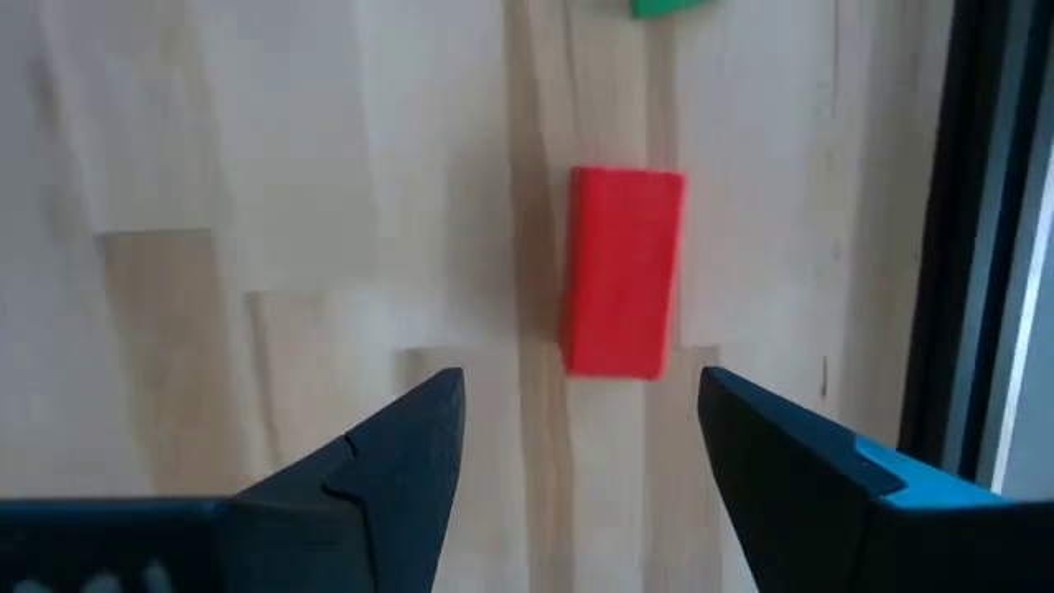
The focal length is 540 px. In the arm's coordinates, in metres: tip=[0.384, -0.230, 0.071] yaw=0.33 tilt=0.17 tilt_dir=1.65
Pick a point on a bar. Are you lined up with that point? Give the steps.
Bar: at (623, 270)
Spot straight below the gripper: (567, 329)
Gap right in the image ≈ 0.015 m
Gap up in the image ≈ 0.017 m
Image right, in the arm's axes = (cos(yaw), sin(yaw)) = (cos(0.33), sin(0.33)) = (0.946, 0.324)
Image up, in the arm's axes = (-sin(yaw), cos(yaw)) = (-0.324, 0.946)
Move = gap right × image right + gap up × image up = 0.015 × (0.946, 0.324) + 0.017 × (-0.324, 0.946) = (0.009, 0.021) m
New position = tip + move = (0.384, -0.230) + (0.009, 0.021) = (0.393, -0.209) m
Length of the move = √(0.009² + 0.021²) = 0.023 m
Lined up (within 0.02 m)? 0.023 ≥ 0.02, so no
